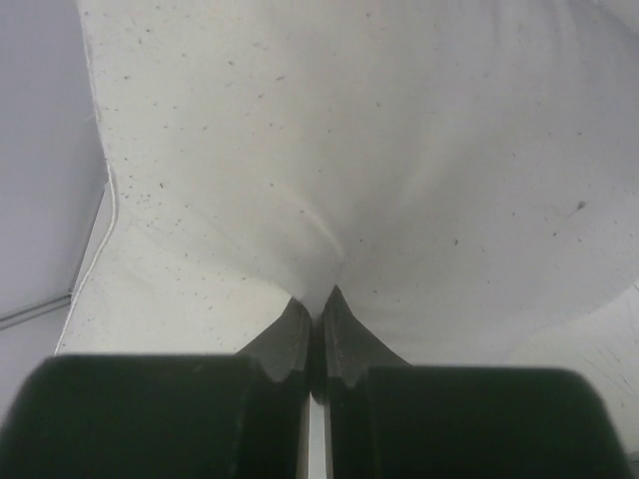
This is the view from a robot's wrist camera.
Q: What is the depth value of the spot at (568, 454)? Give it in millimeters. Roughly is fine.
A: roughly 29mm
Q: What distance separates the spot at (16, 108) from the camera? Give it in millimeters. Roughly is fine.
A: roughly 515mm
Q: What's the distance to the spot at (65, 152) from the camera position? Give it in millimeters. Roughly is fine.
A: roughly 624mm
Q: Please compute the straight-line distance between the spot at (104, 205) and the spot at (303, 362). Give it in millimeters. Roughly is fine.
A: roughly 852mm
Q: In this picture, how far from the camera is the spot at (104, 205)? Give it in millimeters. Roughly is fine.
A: roughly 793mm
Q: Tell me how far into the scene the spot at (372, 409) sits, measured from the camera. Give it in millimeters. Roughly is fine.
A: roughly 31mm
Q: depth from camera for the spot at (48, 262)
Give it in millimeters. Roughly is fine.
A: roughly 834mm
